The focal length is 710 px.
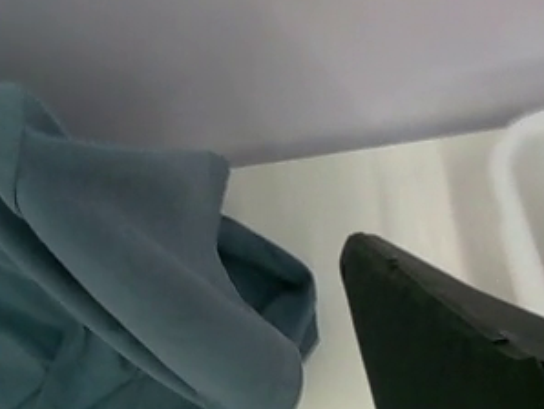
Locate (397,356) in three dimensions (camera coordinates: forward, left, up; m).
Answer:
(0.129, -0.021, -0.026)

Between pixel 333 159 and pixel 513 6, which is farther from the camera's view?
pixel 333 159

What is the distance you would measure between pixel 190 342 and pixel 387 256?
0.557 ft

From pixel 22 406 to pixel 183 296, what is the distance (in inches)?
12.05

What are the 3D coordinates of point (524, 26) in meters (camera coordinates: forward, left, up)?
(0.441, -0.146, 0.105)

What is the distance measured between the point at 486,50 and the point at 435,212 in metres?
0.122

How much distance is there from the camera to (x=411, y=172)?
0.542 meters

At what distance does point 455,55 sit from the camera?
46.3cm

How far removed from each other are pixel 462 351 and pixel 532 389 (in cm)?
1.7

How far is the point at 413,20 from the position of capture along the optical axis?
0.430 metres

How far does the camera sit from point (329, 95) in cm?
49.6

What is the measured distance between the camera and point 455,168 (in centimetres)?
53.7

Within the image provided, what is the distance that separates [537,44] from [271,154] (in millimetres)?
203

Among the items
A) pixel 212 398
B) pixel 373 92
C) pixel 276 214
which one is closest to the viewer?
pixel 212 398

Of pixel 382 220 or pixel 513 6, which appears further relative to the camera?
pixel 382 220

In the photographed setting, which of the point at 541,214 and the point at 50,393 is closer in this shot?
the point at 541,214

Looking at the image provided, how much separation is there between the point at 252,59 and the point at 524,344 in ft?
1.234

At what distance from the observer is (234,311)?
0.307 m

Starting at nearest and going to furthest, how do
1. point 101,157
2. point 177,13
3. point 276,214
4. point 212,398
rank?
1. point 101,157
2. point 212,398
3. point 177,13
4. point 276,214

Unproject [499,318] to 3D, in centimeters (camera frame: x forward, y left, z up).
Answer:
(10.5, -3.1, -1.5)

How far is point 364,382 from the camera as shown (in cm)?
48.7

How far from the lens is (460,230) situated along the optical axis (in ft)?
1.694

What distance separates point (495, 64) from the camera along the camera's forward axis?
18.67 inches
